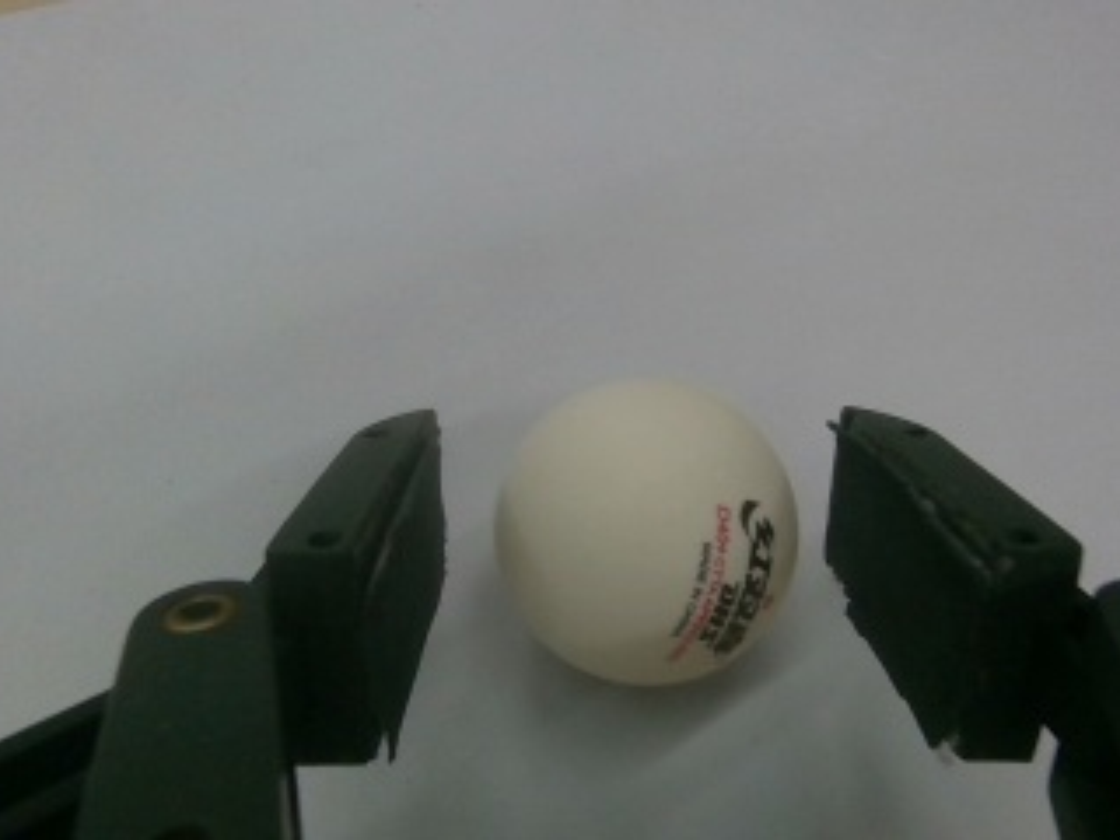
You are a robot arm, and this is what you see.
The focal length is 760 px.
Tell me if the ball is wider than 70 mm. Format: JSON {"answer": false}
